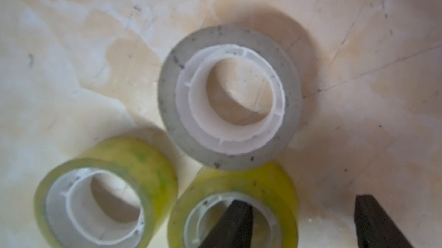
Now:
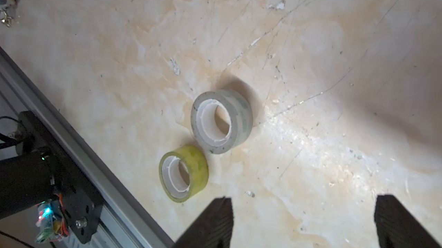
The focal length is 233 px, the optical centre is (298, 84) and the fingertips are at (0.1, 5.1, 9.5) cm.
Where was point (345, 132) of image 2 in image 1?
out of view
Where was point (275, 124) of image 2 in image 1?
[352, 93]
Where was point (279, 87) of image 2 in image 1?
[372, 24]
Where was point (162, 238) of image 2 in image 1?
out of view
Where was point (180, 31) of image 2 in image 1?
out of view
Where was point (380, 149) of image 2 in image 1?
out of view
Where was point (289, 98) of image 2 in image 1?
[390, 47]
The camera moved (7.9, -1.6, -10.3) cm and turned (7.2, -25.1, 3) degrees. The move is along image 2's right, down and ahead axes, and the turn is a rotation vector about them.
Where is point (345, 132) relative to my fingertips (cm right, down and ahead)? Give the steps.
In image 1: out of view, so can't triangulate
Depth by eye ≈ 15.7 cm
Right of the camera ≈ 3.2 cm
Down from the camera ≈ 3.0 cm
From the fingertips = (right, down, depth) − fingertips = (3.2, 3.0, 15.7) − (0.1, 5.1, 9.5) = (3.1, -2.1, 6.2) cm
Between the fingers? no
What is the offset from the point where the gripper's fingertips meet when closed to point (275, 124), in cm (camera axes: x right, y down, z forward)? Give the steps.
In image 1: (352, 93)
Lens distortion: small
Corrected for the turn = (352, 93) rotated by (-7.2, 25.1, -3) degrees = (484, 122)
Disparity in x = 484 − 275 = 209 px
Pixels from centre = 484 − 298 = 186 px
Depth = (focal length × move right − pixels from centre × move ahead) ÷ disparity = (233 × 7.9 − 186 × (-10.3)) ÷ 209 = (1840.7 − (-1915.8)) ÷ 209 = 3756.5 ÷ 209 = 18.0 cm
Right of the camera ≈ -1.8 cm
Down from the camera ≈ 2.9 cm
From the fingertips = (right, down, depth) − fingertips = (-1.8, 2.9, 18.0) − (0.1, 5.1, 9.5) = (-1.9, -2.2, 8.5) cm
Between the fingers? no
